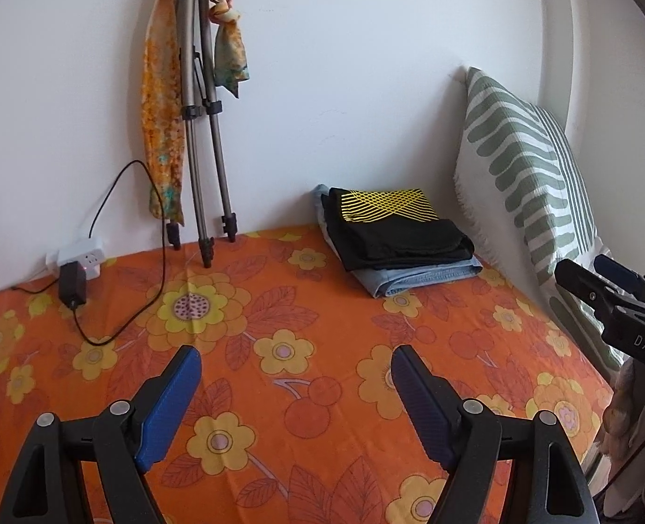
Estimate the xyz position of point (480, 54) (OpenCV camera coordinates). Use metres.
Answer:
(0.432, -0.547, 0.529)

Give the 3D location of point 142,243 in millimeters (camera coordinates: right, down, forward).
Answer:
(-336, -36, 466)

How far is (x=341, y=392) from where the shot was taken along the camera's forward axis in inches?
11.58

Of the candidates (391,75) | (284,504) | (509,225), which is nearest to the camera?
(284,504)

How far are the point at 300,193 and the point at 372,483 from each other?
50.2 centimetres

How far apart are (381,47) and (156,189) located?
1.621 feet

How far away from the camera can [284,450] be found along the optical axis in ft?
0.753

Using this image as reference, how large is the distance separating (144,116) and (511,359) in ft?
2.126

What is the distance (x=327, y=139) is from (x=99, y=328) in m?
0.508

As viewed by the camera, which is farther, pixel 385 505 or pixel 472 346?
pixel 472 346

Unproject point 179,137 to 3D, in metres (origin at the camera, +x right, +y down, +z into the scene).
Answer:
(-0.212, -0.191, 0.369)

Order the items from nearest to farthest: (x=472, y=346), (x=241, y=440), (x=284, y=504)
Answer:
1. (x=284, y=504)
2. (x=241, y=440)
3. (x=472, y=346)

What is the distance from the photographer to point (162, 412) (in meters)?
0.070

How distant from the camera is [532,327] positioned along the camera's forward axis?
407 millimetres

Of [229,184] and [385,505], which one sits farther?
[229,184]

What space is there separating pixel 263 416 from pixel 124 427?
228 millimetres

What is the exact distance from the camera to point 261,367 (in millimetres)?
308

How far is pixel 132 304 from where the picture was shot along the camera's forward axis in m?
0.361

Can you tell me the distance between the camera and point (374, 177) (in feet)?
2.021

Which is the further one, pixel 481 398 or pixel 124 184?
pixel 124 184

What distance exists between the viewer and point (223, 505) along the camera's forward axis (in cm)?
17.2

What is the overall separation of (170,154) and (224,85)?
5.42 inches

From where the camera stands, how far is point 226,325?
35.5cm
